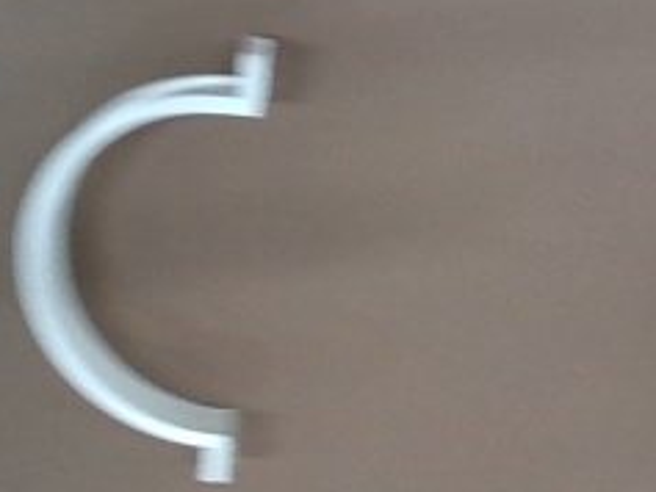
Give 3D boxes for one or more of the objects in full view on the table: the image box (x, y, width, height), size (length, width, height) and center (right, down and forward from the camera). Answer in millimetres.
white curved plastic part: [14, 36, 263, 448], [196, 101, 20], [-80, 4, 459] mm

